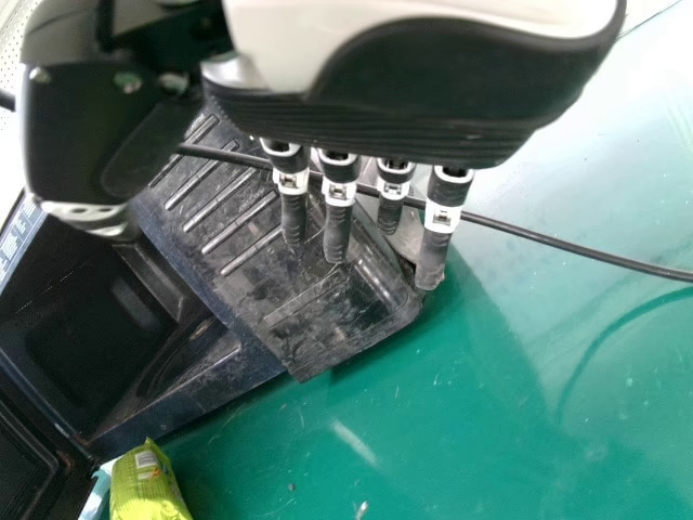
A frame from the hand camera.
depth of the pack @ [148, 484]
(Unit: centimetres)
roughly 20.3 centimetres
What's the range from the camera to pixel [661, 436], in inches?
roughly 4.0 inches
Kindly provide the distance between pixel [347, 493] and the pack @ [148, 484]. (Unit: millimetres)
roughly 134 millimetres
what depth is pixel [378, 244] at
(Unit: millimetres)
roughly 234 millimetres
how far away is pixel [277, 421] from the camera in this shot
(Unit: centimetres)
roughly 26.8 centimetres
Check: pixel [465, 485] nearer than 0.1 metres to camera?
no
